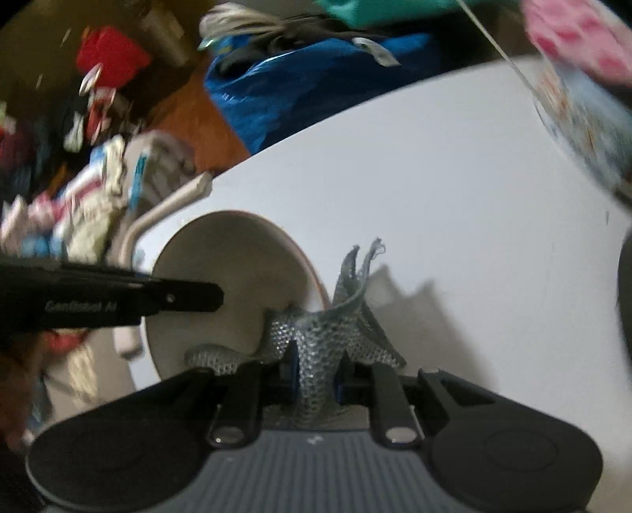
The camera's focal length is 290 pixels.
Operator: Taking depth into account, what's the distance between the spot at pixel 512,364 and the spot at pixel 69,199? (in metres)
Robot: About 1.174 metres apart.
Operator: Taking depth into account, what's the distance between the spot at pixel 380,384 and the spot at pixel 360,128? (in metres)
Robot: About 0.242 metres apart.
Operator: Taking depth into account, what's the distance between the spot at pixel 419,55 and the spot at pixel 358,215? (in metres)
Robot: About 0.296 metres apart.
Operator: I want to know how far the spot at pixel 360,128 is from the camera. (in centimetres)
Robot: Looks like 24.9 centimetres.
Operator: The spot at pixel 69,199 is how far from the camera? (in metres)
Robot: It's about 0.723 metres away.
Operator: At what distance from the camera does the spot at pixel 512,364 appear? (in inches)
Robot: About 5.7 inches from the camera.
